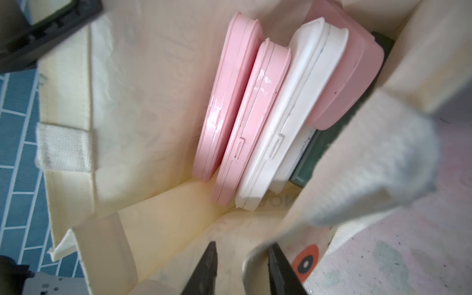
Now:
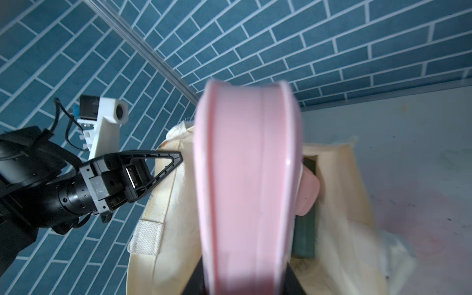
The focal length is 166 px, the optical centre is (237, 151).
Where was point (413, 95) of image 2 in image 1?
out of view
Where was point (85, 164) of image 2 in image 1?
moved
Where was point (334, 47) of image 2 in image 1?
out of view
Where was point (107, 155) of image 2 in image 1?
moved
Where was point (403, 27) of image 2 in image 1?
out of view
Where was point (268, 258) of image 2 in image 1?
moved
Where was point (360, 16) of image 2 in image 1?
out of view
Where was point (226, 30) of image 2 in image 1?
out of view
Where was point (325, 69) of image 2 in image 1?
out of view
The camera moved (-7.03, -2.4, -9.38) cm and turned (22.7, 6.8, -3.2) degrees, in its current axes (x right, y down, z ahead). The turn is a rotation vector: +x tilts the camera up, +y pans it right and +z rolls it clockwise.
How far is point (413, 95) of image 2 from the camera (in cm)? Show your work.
Same point in image 1: out of view, so can't triangulate
Estimated depth ≈ 38.6 cm
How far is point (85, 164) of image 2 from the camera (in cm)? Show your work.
Same point in image 1: it moved, so can't triangulate
Estimated depth ≈ 20.8 cm
